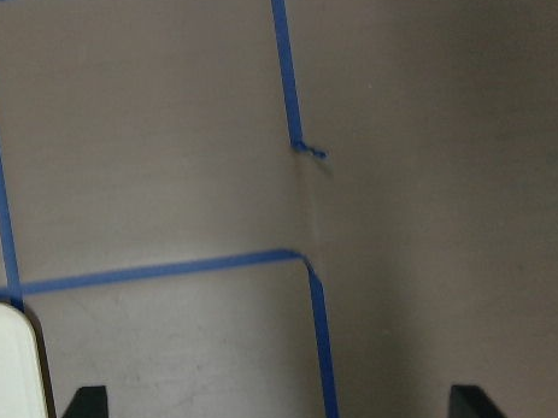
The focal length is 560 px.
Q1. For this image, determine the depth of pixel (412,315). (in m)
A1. roughly 0.49 m

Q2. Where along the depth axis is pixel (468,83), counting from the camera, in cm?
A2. roughly 47 cm

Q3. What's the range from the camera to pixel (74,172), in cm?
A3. roughly 45 cm

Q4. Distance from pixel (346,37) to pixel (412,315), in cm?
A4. roughly 24 cm

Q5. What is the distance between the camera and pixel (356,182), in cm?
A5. roughly 47 cm

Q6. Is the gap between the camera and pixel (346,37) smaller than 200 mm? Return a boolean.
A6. false

